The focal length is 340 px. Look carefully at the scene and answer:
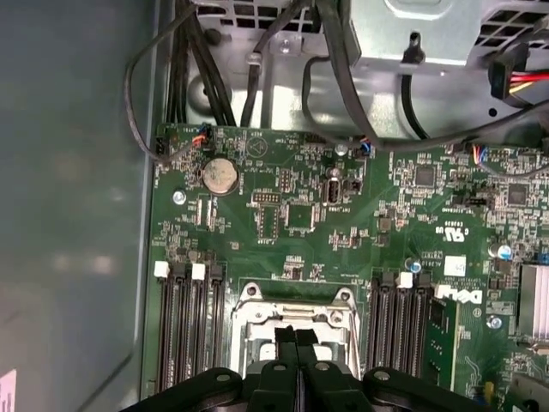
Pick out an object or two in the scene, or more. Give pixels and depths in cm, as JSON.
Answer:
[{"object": "round coin battery", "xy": [218, 175], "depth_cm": 19.6}]

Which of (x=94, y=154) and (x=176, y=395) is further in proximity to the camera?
(x=94, y=154)

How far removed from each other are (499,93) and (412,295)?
0.119 meters

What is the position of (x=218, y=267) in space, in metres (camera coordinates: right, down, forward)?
(-0.031, 0.031, 0.185)

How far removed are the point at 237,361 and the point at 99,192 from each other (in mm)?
124

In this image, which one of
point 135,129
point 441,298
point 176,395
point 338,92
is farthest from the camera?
point 338,92

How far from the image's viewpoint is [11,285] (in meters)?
0.096

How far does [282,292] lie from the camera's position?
20.3 centimetres

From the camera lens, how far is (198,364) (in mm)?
200

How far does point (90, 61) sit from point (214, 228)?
106 millimetres

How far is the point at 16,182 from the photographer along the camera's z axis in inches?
3.74

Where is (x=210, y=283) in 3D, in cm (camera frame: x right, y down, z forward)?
(-3.6, 4.1, 19.1)

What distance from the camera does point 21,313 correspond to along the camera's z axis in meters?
0.101

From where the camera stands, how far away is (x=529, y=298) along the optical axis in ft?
0.642

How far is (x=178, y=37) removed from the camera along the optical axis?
21.5cm

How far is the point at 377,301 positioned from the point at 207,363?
10.8cm

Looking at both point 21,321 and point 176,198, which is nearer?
point 21,321

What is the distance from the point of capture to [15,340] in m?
0.099
